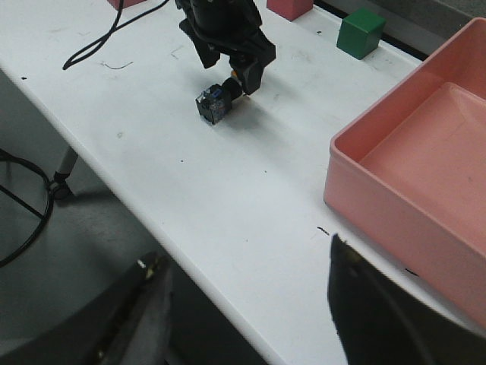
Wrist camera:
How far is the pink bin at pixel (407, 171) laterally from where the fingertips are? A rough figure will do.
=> 198 mm right to line up with the pink bin at pixel (407, 171).
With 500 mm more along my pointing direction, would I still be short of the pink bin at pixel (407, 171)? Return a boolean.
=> False
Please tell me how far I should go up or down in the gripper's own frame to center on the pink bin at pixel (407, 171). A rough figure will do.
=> In the gripper frame, the vertical correction needed to align with the pink bin at pixel (407, 171) is 88 mm down.
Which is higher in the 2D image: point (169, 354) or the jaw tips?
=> The jaw tips are higher in the 2D image.
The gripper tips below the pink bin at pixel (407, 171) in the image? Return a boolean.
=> True.
